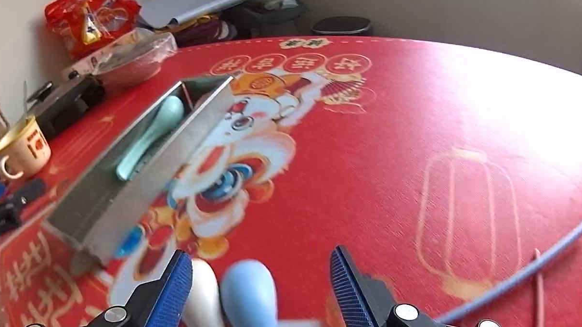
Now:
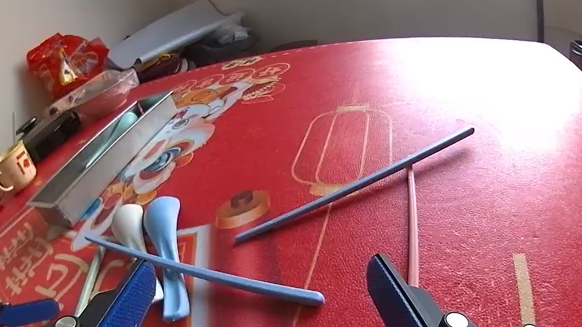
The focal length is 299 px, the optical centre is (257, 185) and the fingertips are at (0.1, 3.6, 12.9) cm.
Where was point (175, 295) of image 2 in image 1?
out of view
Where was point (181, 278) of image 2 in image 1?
out of view
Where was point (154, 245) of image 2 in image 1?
out of view
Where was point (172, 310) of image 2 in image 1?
out of view
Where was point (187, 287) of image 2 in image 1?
out of view
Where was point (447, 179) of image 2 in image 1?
[572, 293]
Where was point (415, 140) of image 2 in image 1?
[538, 224]
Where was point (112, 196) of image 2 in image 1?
[159, 229]
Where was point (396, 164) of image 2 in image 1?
[532, 267]
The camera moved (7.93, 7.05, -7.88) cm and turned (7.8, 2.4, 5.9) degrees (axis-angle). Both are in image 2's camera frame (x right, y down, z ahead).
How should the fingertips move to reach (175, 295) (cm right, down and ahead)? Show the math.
In image 1: out of view, so can't triangulate
Depth by eye ≈ 17.5 cm
Right of the camera ≈ -5.2 cm
Down from the camera ≈ 7.0 cm
Offset = (right, down, depth) − fingertips = (-5.2, 7.0, 17.5) − (0.1, 3.6, 12.9) = (-5.3, 3.4, 4.6) cm
Between the fingers? no
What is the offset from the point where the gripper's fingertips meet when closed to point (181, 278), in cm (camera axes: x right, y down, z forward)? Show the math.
In image 1: out of view, so can't triangulate
Depth by eye ≈ 19.3 cm
Right of the camera ≈ -5.3 cm
Down from the camera ≈ 6.4 cm
Offset = (right, down, depth) − fingertips = (-5.3, 6.4, 19.3) − (0.1, 3.6, 12.9) = (-5.4, 2.8, 6.4) cm
Between the fingers? no
